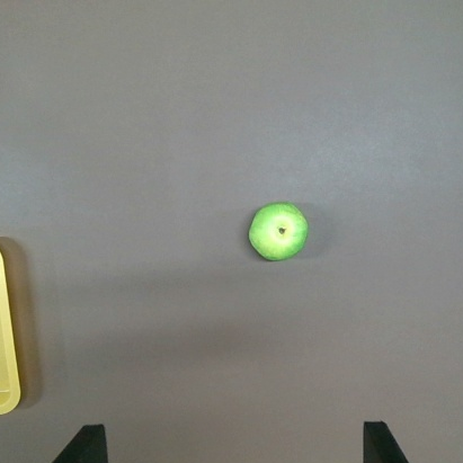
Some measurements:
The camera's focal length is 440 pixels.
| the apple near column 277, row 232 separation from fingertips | 40.3 cm |
